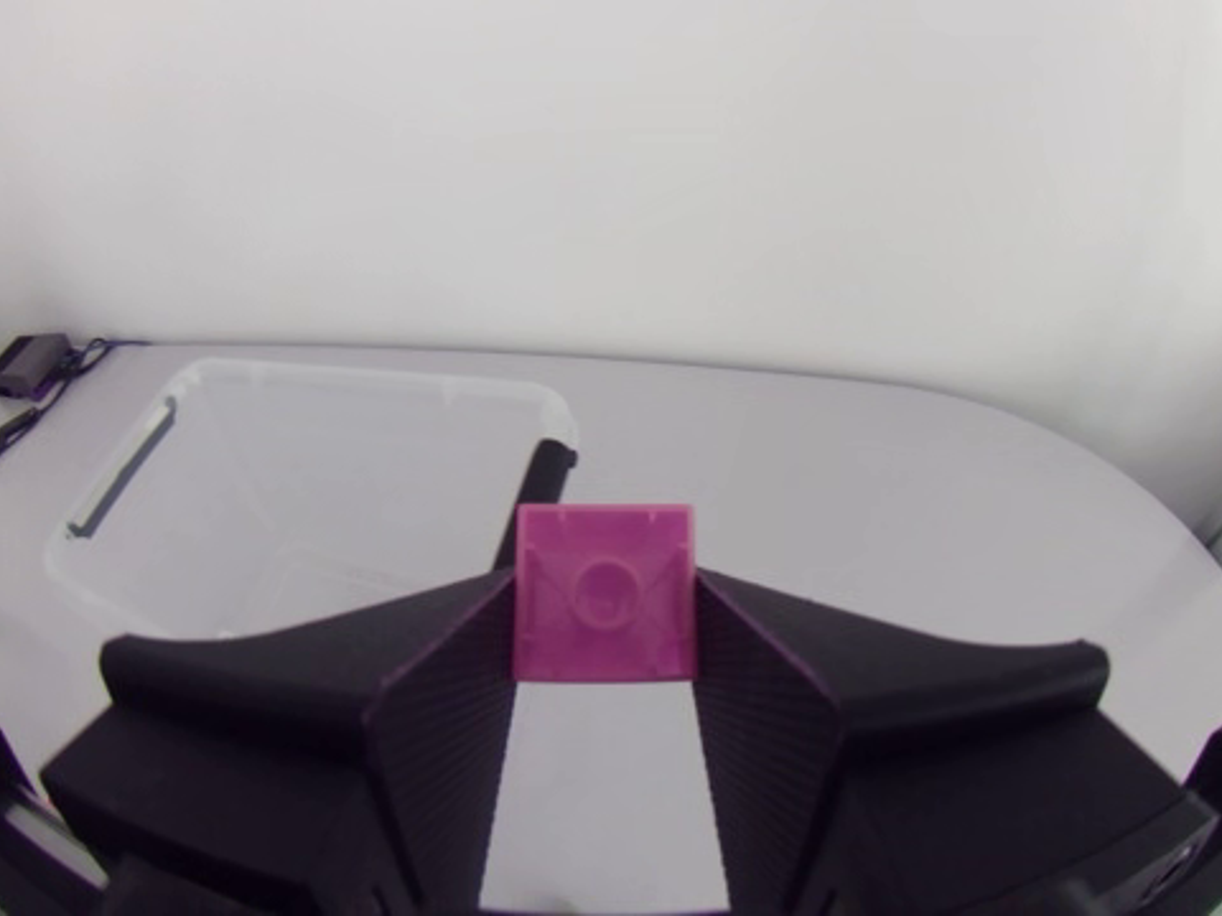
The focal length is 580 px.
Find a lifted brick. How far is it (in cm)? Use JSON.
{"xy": [604, 573], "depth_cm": 9.7}
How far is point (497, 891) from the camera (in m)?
0.248
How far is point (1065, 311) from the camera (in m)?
0.483
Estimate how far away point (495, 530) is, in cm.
35.7
